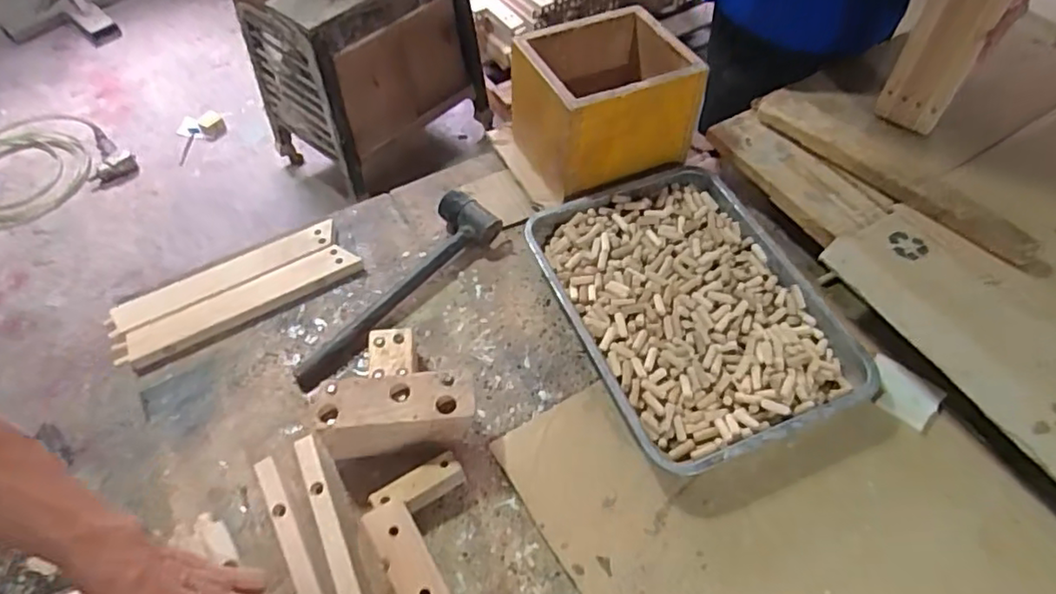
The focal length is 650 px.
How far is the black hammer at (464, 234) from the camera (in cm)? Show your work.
Edge pixels: (480, 204), (298, 387)
Actual span across the view ≈ 32.7 cm
Span in the image = √((480 - 298)² + (387 - 204)²) = 258 px
Depth = focal length · actual span / span in the image = 650 · 32.7 / 258 = 82.4 cm
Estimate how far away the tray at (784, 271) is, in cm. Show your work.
Edge pixels: (625, 181), (771, 442)
Actual span across the view ≈ 37.1 cm
Span in the image = √((771 - 625)² + (442 - 181)²) = 299 px
Depth = focal length · actual span / span in the image = 650 · 37.1 / 299 = 80.7 cm
